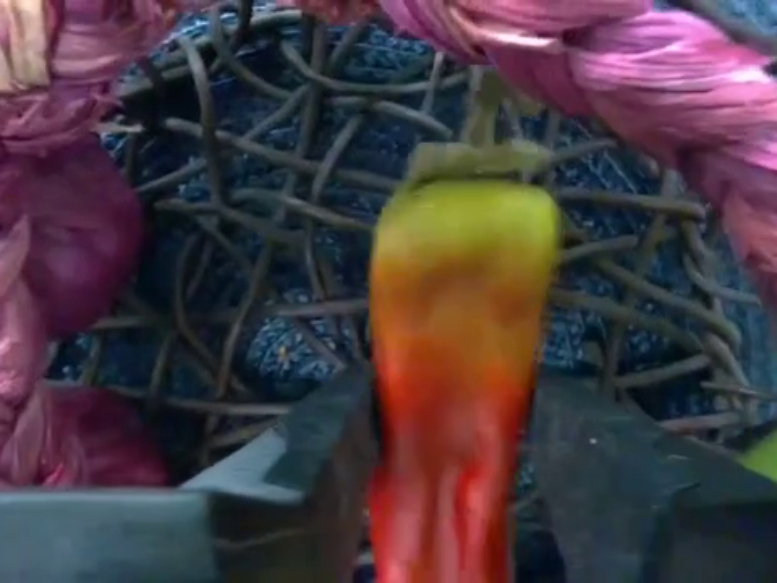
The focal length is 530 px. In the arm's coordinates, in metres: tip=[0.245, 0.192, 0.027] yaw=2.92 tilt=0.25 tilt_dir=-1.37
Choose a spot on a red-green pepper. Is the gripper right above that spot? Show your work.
Red-green pepper: pixel (457, 347)
Where the gripper would land: (459, 387)
Gap right in the picture ≈ -0.001 m
Gap up in the picture ≈ 0.012 m
Picture right, in the arm's axes = (cos(yaw), sin(yaw)) = (cos(2.92), sin(2.92)) = (-0.976, 0.220)
Picture up, in the arm's axes = (-sin(yaw), cos(yaw)) = (-0.220, -0.976)
Move = gap right × picture right + gap up × picture up = -0.001 × (-0.976, 0.220) + 0.012 × (-0.220, -0.976) = (-0.002, -0.012) m
New position = tip + move = (0.245, 0.192) + (-0.002, -0.012) = (0.243, 0.180) m
Distance to move = √((-0.002)² + (-0.012)²) = 0.012 m
Lined up (within 0.02 m)? 0.012 < 0.02, so yes
